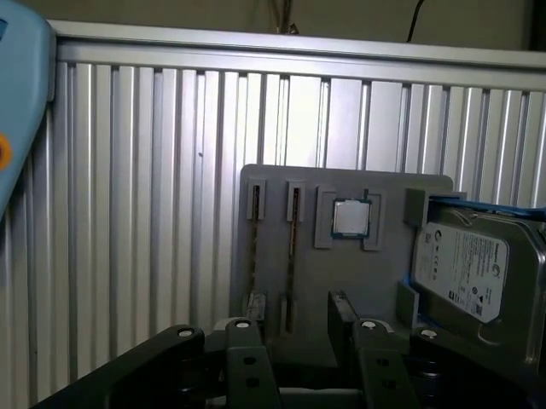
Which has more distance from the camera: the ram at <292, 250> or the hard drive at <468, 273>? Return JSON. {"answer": "ram"}
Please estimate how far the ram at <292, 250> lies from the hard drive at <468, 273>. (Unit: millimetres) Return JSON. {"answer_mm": 146}
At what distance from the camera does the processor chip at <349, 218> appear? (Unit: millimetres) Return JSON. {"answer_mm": 314}
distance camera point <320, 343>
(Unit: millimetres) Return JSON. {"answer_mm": 337}
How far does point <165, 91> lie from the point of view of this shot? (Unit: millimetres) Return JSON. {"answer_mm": 316}
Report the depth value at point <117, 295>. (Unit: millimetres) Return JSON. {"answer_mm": 332}
